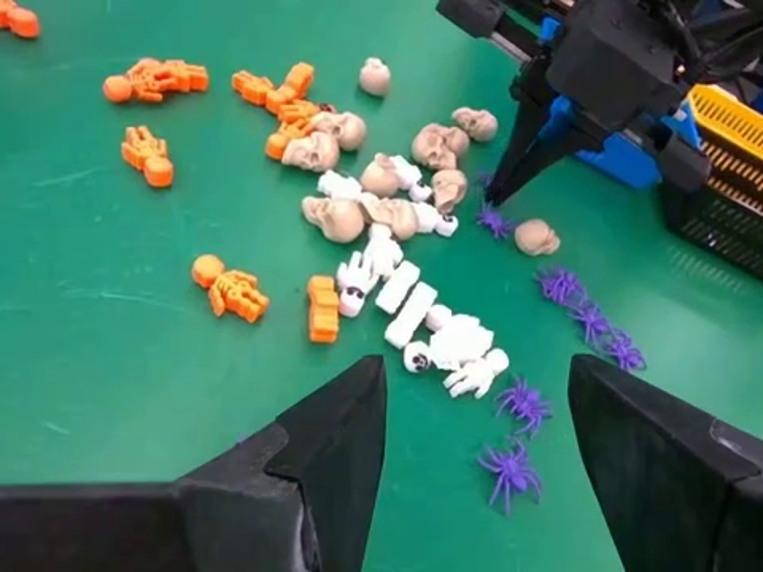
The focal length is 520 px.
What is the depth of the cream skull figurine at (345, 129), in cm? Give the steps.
Physical size: about 2.8 cm
Opposite edges: (322, 112), (362, 142)
Apparent size = sqrt((362 - 322)^2 + (142 - 112)^2) = 50 px
Distance = focal length * physical size / apparent size = 520 * 2.8 / 50 = 29.1 cm
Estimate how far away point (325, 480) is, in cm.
6.6
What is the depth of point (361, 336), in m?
0.236
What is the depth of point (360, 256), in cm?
24.9
